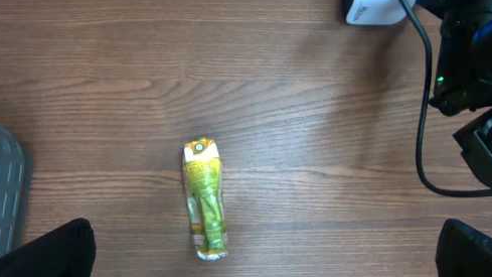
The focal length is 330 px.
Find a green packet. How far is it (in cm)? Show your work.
Pixel: (201, 159)
Edge pixels: (199, 139), (210, 260)
Apparent size = √((210 - 199)² + (260 - 139)²) = 121 px
True size ≈ 14.0 cm
Distance from the camera = focal length · true size / apparent size = 330 · 14.0 / 121 = 38.2 cm
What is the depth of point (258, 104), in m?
0.458
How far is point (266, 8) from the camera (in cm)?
48.8
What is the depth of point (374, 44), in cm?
50.0
